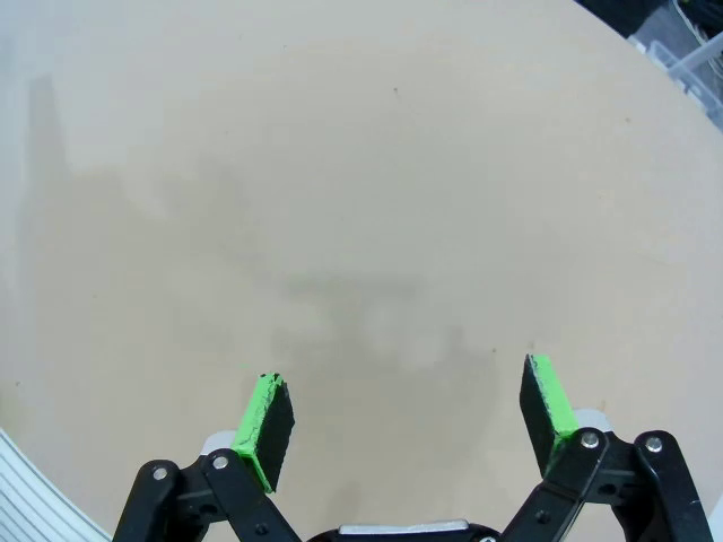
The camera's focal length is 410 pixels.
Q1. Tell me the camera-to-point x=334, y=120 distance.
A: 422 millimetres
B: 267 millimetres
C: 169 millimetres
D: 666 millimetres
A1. B

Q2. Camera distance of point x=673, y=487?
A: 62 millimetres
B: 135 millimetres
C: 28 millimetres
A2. A

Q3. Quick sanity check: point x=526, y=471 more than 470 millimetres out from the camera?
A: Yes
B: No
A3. B

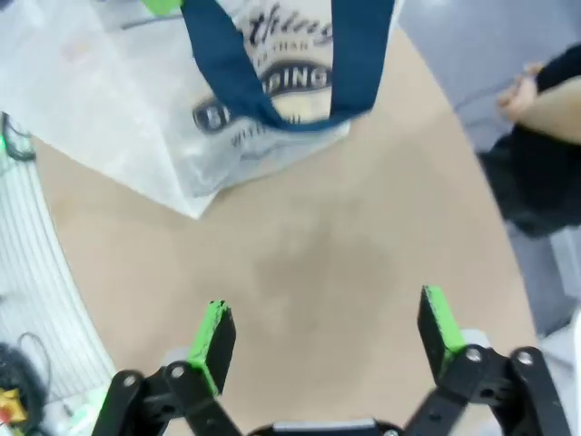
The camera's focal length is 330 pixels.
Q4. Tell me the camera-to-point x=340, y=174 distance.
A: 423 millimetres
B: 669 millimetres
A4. A

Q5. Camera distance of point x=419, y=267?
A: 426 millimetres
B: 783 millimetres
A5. A

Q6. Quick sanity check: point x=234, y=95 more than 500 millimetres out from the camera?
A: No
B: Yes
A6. A

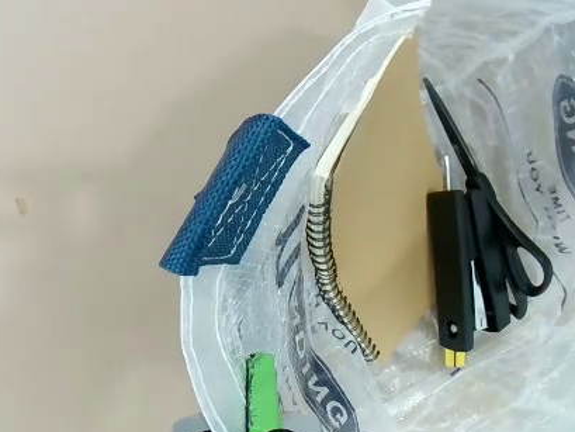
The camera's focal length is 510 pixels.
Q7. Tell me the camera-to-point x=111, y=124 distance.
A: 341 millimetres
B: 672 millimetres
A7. A

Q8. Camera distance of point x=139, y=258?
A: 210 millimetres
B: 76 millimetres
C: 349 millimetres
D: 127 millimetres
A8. C

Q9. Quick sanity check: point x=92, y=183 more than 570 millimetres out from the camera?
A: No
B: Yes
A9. A

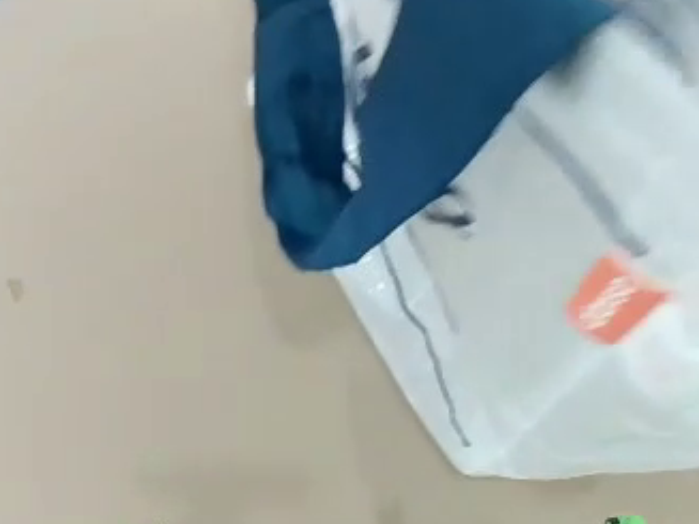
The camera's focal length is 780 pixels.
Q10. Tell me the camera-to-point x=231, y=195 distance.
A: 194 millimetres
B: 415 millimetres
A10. B

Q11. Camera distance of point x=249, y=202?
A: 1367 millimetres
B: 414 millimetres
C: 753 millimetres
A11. B

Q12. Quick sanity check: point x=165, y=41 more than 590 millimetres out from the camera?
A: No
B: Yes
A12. A

